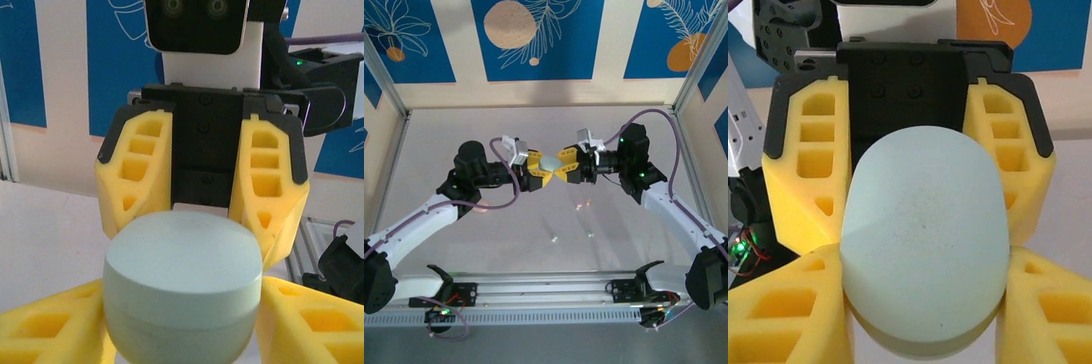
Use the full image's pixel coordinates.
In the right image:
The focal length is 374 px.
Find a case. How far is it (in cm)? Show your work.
Position in the image: (924, 231)
Edges: (840, 242), (1009, 242)
Apparent span = 1009 − 840 = 169 px
Physical span ≈ 3.8 cm
Depth = focal length × physical span / apparent span = 374 × 3.8 / 169 = 8.4 cm
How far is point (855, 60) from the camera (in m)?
0.152
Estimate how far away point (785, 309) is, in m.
0.071
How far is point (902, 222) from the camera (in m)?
0.085
